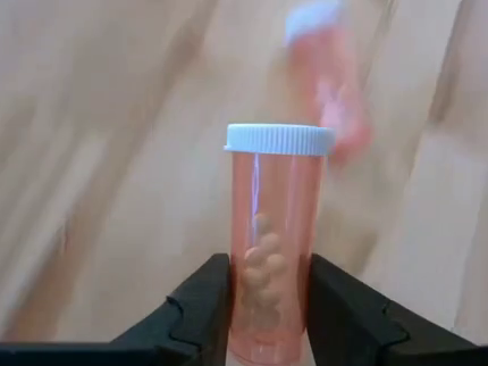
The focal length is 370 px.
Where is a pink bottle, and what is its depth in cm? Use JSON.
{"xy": [279, 151], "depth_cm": 8.5}
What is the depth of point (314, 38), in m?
0.185
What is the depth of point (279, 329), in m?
0.093
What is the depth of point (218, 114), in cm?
16.4
